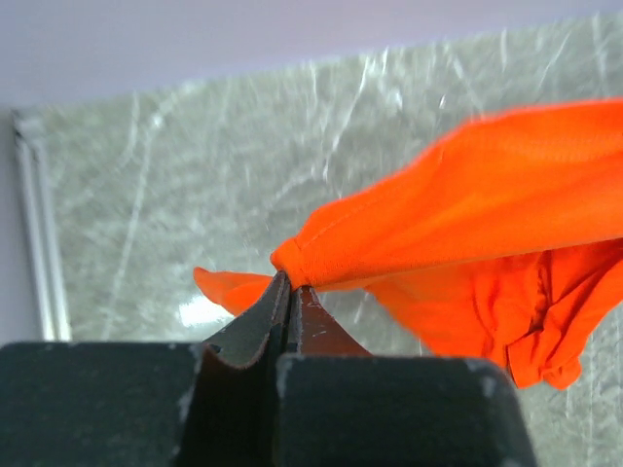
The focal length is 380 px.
Seen from the camera, point [618, 305] lies at a depth of 47.3 cm.
The camera is separated from point [20, 303] by 41.2 cm.
Point [464, 49] is at a depth of 52.8 cm.
Of point [57, 315] and point [405, 95], the camera is closer to point [57, 315].
From where the picture was taken, point [144, 33] is about 40.2 cm away.
